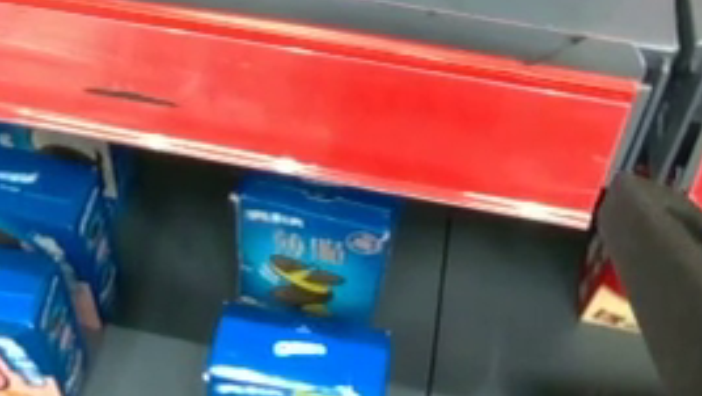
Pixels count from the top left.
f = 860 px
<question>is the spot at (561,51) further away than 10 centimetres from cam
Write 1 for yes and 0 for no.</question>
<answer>1</answer>
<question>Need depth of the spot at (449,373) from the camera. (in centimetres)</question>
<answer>61.4</answer>
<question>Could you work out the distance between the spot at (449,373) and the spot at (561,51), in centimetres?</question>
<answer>42.4</answer>
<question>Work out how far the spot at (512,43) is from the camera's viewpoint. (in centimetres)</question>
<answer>22.2</answer>
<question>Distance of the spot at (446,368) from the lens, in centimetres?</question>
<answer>61.6</answer>
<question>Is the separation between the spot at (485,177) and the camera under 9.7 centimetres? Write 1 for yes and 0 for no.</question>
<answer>0</answer>
